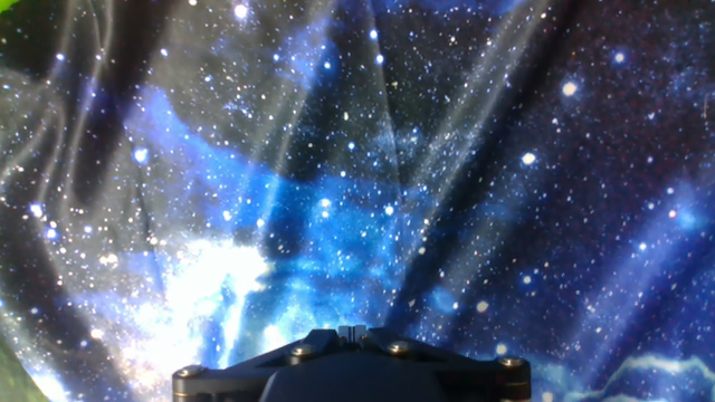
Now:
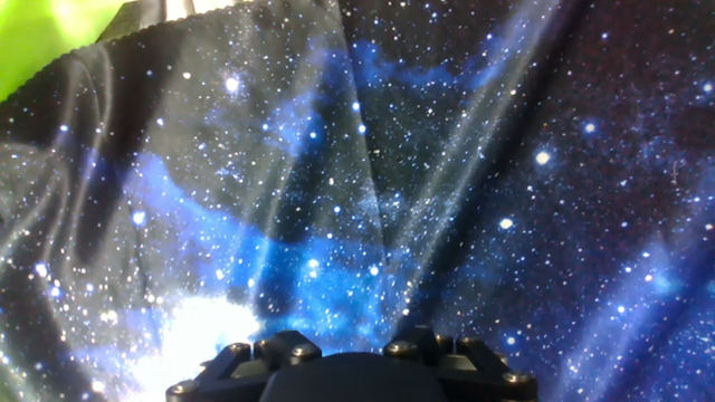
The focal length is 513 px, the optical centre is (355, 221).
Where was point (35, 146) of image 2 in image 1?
[29, 76]
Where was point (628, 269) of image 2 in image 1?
[651, 206]
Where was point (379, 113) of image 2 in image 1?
[398, 42]
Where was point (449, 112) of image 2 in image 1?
[473, 40]
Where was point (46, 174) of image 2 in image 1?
[41, 108]
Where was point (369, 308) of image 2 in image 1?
[382, 249]
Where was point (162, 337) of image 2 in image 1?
[166, 281]
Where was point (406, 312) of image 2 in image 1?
[422, 250]
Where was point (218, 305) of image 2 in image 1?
[225, 248]
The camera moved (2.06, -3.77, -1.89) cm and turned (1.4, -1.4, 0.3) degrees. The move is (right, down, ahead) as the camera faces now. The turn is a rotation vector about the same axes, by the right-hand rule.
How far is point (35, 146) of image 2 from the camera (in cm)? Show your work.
Same point in image 1: (29, 76)
Lens distortion: small
Without the rotation = (29, 76) rotated by (-1.4, 1.4, -0.3) degrees = (48, 93)
Shift in y = 93 − 146 = -53 px
Pixels from centre = 93 − 221 = -128 px
Depth = (focal length × move down − pixels from centre × move ahead) / shift = (513 × (-3.77) − (-128) × (-1.89)) / (-53) = (-1934.01 − 241.92) / (-53) = -2175.93 / (-53) = 41.1 cm
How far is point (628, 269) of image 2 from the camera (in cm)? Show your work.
Same point in image 1: (651, 206)
Lens distortion: small
Without the rotation = (651, 206) rotated by (-1.4, 1.4, -0.3) degrees = (668, 217)
Shift in y = 217 − 269 = -52 px
Pixels from centre = 217 − 221 = -4 px
Depth = (focal length × move down − pixels from centre × move ahead) / shift = (513 × (-3.77) − (-4) × (-1.89)) / (-52) = (-1934.01 − 7.56) / (-52) = -1941.57 / (-52) = 37.3 cm
